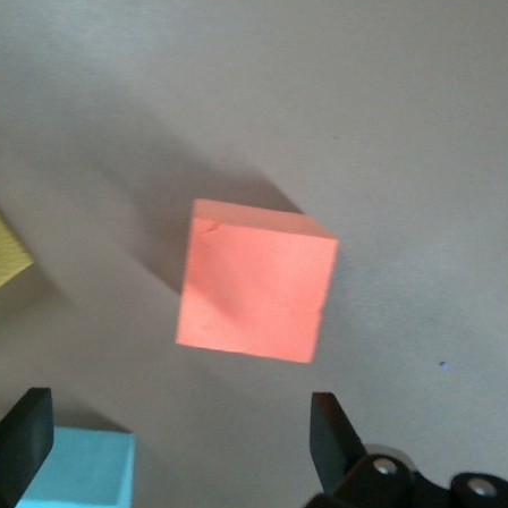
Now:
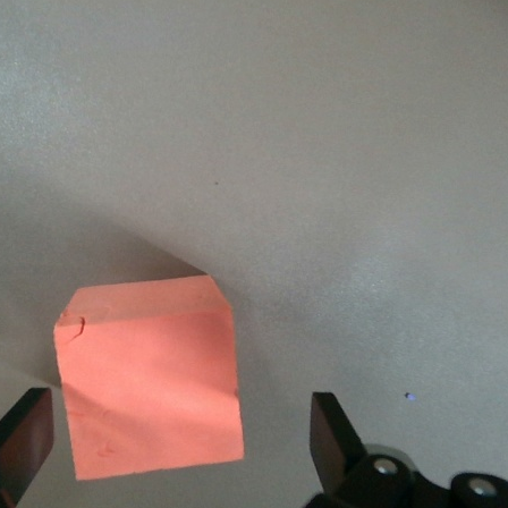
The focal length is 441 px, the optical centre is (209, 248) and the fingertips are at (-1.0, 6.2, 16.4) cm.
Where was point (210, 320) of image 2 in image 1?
[315, 246]
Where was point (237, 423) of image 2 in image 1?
[313, 333]
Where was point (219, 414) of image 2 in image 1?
[302, 322]
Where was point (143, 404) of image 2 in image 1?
[246, 298]
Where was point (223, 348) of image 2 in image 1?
[319, 272]
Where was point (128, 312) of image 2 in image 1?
[249, 224]
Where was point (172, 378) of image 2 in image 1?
[273, 283]
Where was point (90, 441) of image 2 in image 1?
[195, 316]
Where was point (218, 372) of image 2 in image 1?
[310, 289]
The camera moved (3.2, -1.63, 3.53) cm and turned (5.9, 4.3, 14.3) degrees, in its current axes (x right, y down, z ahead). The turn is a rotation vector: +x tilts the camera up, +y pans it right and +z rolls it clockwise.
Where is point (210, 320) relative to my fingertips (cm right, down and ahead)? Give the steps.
In image 1: (315, 246)
Lens distortion: small
Without the rotation = (315, 246) rotated by (-5.9, -4.3, -14.3) degrees = (283, 269)
Parallax in x = 283 - 210 = 73 px
Pixels from centre = 283 - 209 = 74 px
Depth = (focal length × move right - pixels from centre × move ahead) / parallax = (441 × 3.2 - 74 × 3.53) / 73 = (1411.2 - 261.22) / 73 = 1149.98 / 73 = 15.8 cm
Right of the camera = (x - centre x) × depth / focal length = (210 - 209) × 15.8 / 441 = 0.0 cm
Down from the camera = (y - centre y) × depth / focal length = (320 - 248) × 15.8 / 441 = 2.6 cm
Offset = (right, down, depth) - fingertips = (0.0, 2.6, 15.8) - (-1.0, 6.2, 16.4) = (1.0, -3.6, -0.6) cm
Is that point where the fingertips would close? no
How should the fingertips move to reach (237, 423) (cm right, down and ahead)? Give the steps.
In image 1: (313, 333)
Lens distortion: small
Without the rotation = (313, 333) rotated by (-5.9, -4.3, -14.3) degrees = (304, 354)
Parallax in y = 354 - 423 = -69 px
Pixels from centre = 354 - 248 = 106 px
Depth = (focal length × move down - pixels from centre × move ahead) / parallax = (441 × (-1.63) - 106 × 3.53) / (-69) = (-718.83 - 374.18) / (-69) = -1093.01 / (-69) = 15.8 cm
Right of the camera = (x - centre x) × depth / focal length = (237 - 209) × 15.8 / 441 = 1.0 cm
Down from the camera = (y - centre y) × depth / focal length = (423 - 248) × 15.8 / 441 = 6.3 cm
Offset = (right, down, depth) - fingertips = (1.0, 6.3, 15.8) - (-1.0, 6.2, 16.4) = (2.0, 0.1, -0.6) cm
Is that point where the fingertips would close? maybe
